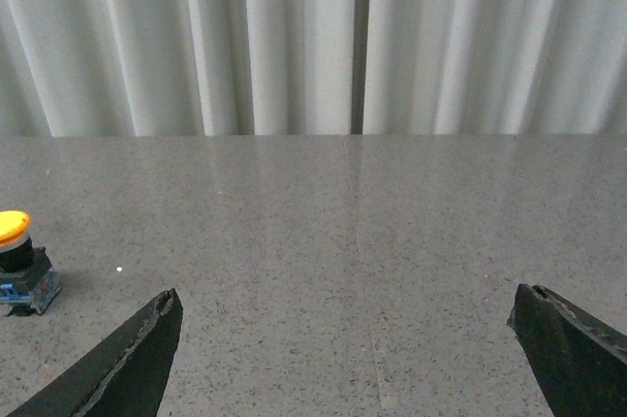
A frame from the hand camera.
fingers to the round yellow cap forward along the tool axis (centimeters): 16.6
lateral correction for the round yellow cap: left
